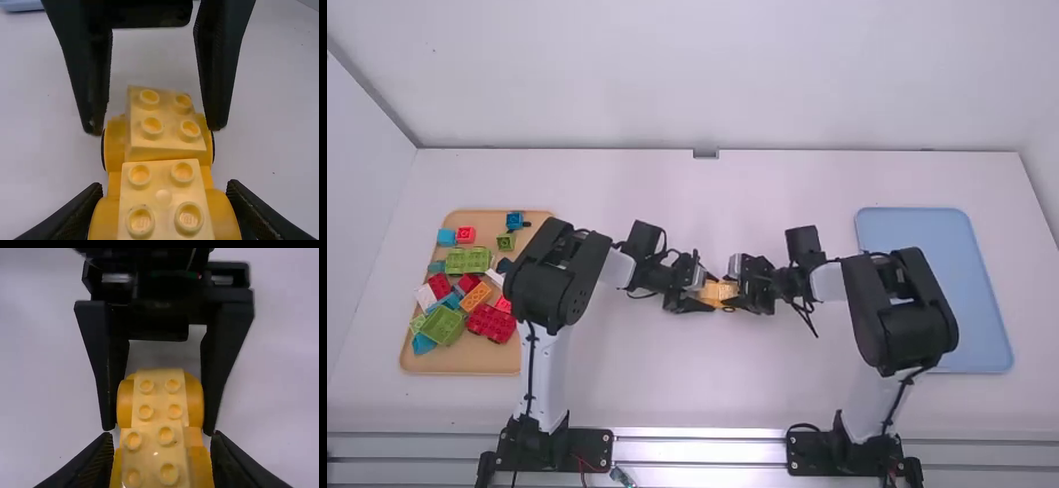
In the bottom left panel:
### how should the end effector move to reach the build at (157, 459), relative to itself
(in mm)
2 mm left, 6 mm down, 4 mm back

